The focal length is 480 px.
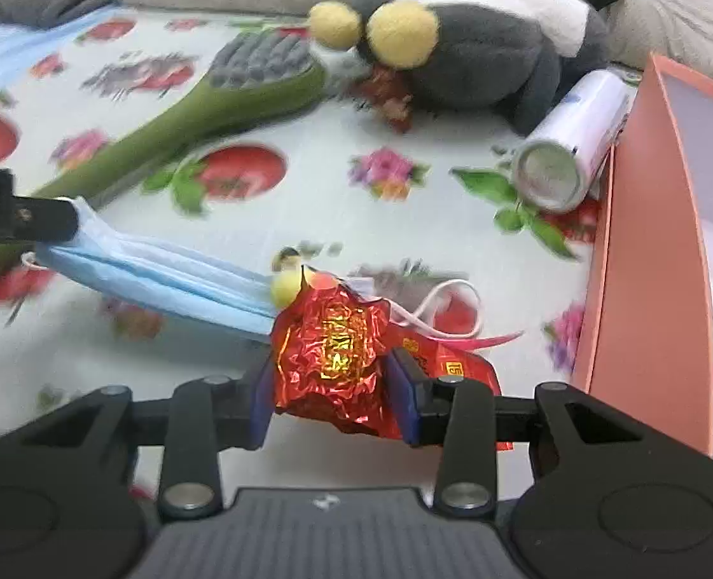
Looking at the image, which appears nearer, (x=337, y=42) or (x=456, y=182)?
(x=456, y=182)

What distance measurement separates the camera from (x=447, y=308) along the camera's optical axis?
0.264 m

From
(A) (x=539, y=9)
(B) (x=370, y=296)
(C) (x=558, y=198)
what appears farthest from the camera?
(A) (x=539, y=9)

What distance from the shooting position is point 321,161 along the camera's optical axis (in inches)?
13.38

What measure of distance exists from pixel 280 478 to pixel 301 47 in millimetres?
333

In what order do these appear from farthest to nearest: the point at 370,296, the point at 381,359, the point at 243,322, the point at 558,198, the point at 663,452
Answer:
1. the point at 558,198
2. the point at 370,296
3. the point at 243,322
4. the point at 381,359
5. the point at 663,452

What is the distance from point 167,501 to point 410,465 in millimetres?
158

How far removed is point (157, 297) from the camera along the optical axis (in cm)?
19.2

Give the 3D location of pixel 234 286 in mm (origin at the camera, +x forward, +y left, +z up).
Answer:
(203, 53, 1)

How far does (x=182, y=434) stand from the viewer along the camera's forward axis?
80 millimetres

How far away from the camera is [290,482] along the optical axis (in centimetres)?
19.4

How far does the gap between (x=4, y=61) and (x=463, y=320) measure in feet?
2.114

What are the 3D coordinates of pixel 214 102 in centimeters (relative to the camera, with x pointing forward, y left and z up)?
(33.7, 11.0, 14.5)

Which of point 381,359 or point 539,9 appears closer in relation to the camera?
point 381,359

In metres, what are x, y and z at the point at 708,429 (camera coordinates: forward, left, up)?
(0.086, -0.084, -0.035)

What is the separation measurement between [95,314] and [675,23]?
0.788 meters

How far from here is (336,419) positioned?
0.472ft

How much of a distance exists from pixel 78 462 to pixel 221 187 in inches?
10.82

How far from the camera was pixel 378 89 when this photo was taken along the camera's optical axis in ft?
1.189

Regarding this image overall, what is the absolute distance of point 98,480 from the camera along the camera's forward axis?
0.199 ft

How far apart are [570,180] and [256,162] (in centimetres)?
22.8

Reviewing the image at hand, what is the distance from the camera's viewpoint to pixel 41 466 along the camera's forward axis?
6.0cm

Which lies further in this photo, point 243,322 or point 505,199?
point 505,199
